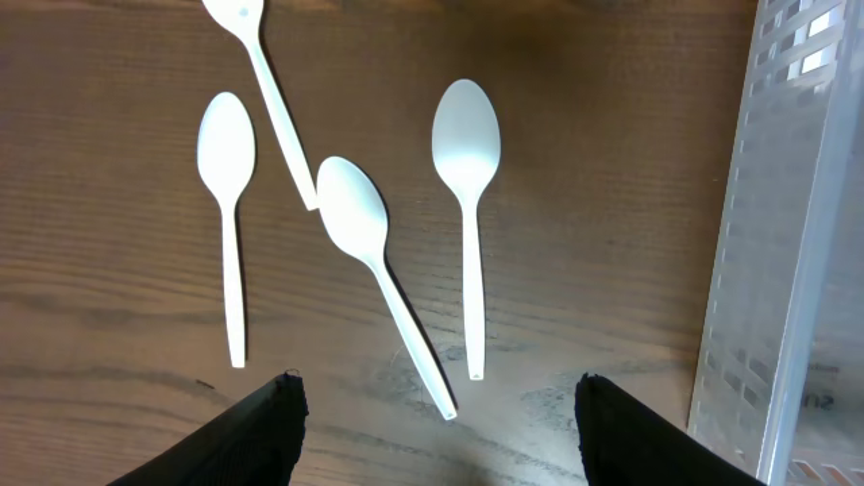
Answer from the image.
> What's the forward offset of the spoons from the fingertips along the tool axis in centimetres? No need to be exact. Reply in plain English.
Close to 16 centimetres.
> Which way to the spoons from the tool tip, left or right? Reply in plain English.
Hmm, right.
